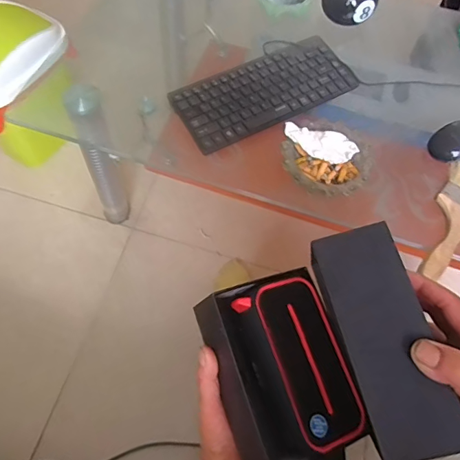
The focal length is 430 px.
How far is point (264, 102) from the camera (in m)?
0.686
